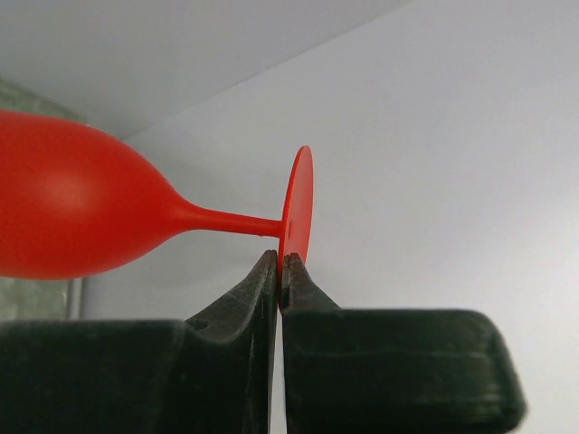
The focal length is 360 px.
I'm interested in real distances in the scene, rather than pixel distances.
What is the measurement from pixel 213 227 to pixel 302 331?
131mm

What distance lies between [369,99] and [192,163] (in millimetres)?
249

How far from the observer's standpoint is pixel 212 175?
45.7cm

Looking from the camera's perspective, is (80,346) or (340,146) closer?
(80,346)

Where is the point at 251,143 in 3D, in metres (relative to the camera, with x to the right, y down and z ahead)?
(-0.055, -0.087, 0.437)

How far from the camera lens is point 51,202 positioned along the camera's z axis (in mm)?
141

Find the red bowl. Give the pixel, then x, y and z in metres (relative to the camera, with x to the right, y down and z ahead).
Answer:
[72,217], at (-0.092, 0.001, 0.145)

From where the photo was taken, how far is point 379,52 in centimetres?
38.0

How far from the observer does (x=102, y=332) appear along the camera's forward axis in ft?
0.109

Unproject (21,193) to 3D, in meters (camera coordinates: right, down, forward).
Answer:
(-0.107, -0.008, 0.137)

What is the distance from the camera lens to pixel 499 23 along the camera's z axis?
1.076ft

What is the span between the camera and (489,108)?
31.2cm

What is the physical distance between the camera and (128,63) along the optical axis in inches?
17.23

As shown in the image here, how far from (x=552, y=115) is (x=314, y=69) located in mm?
246

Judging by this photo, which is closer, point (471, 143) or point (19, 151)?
point (19, 151)

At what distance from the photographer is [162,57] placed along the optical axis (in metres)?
0.429

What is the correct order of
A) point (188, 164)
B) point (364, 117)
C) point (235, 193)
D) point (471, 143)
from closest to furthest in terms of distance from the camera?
point (471, 143)
point (364, 117)
point (235, 193)
point (188, 164)

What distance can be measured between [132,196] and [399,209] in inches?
9.56
